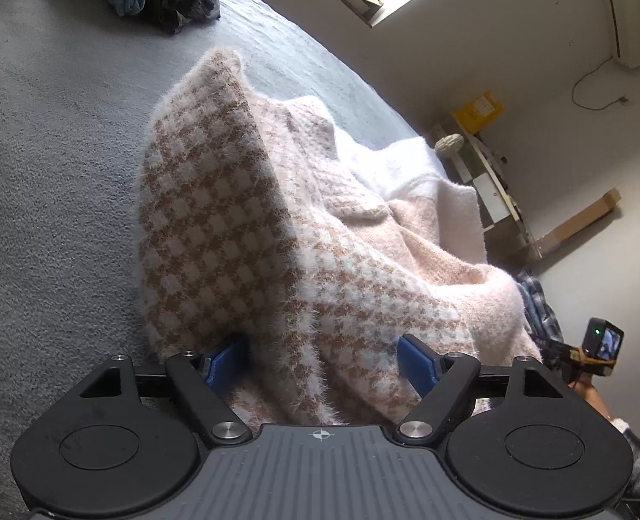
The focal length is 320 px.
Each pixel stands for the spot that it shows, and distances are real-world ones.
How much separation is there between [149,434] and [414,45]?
5.715ft

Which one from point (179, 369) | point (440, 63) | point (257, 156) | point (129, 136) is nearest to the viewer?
point (179, 369)

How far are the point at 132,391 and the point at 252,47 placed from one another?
1.510 feet

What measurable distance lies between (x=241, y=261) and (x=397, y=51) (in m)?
1.645

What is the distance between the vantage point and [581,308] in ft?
4.318

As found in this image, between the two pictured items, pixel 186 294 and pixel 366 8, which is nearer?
pixel 186 294

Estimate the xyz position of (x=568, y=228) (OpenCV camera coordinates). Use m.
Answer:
(1.410, -0.188, 1.393)

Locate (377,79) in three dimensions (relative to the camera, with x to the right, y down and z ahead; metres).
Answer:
(0.296, -0.944, 1.453)

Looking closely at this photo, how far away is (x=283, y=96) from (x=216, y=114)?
11.67 inches

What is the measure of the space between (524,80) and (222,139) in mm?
2160

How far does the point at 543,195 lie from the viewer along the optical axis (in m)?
1.558

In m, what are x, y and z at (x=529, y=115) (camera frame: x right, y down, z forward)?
(1.425, -0.996, 1.666)

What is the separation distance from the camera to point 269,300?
0.121 m

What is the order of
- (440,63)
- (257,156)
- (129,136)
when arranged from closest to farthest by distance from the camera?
(257,156) < (129,136) < (440,63)

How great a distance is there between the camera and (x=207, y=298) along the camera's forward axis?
4.67 inches

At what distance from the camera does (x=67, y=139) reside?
0.428ft

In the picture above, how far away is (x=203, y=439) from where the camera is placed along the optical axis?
2.63 inches

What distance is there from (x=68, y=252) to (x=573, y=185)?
2.160 metres

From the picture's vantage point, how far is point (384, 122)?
27.06 inches

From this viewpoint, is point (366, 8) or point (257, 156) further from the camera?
point (366, 8)

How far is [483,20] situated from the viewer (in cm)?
113.1

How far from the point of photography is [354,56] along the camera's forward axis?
4.356 ft

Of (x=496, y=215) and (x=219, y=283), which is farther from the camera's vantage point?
(x=496, y=215)
